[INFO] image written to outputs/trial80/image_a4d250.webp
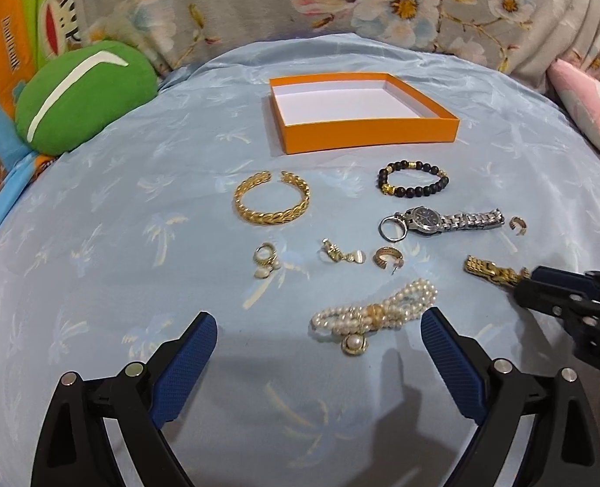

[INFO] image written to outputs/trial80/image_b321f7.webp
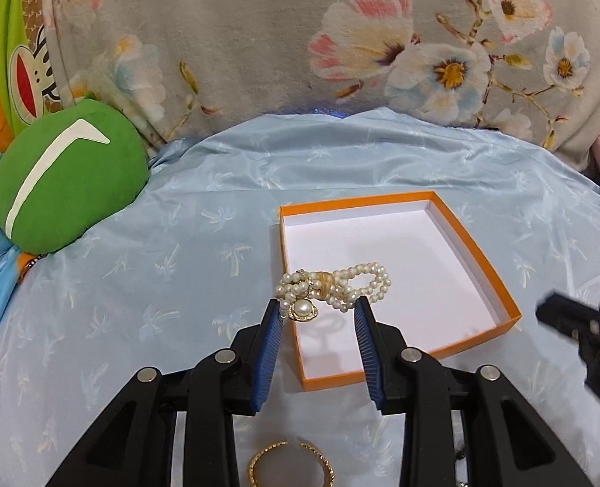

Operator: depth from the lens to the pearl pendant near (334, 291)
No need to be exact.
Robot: about 12 cm
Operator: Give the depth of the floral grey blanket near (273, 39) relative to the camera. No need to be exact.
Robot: about 34 cm
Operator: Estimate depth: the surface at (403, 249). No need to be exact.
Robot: about 29 cm
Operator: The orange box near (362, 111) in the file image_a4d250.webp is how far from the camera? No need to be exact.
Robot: about 33 cm
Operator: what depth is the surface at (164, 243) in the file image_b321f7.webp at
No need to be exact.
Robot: about 33 cm
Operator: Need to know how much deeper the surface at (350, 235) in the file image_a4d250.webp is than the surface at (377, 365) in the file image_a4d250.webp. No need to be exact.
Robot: about 6 cm
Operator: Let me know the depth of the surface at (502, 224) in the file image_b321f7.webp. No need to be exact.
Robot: about 31 cm
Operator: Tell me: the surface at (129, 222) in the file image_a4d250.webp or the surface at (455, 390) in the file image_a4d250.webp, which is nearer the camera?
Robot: the surface at (455, 390) in the file image_a4d250.webp
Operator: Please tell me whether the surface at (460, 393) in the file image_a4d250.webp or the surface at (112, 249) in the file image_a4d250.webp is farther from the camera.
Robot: the surface at (112, 249) in the file image_a4d250.webp
